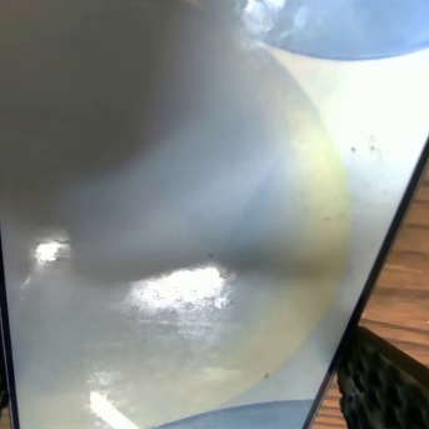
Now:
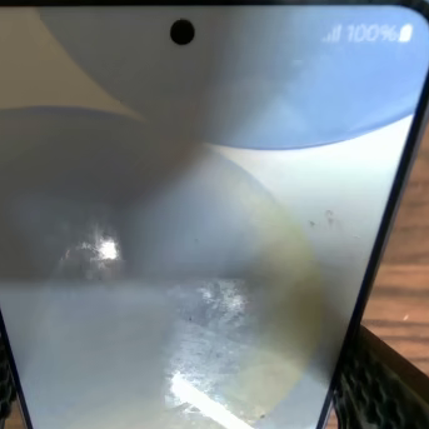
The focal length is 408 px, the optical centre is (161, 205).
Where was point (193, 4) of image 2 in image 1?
out of view
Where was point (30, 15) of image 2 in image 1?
out of view
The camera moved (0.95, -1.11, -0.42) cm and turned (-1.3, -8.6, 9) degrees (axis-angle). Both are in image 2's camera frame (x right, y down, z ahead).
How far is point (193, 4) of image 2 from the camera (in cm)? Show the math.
In image 1: out of view, so can't triangulate
Depth ≈ 5.6 cm
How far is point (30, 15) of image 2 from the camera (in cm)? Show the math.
In image 1: out of view, so can't triangulate
Depth ≈ 5.6 cm
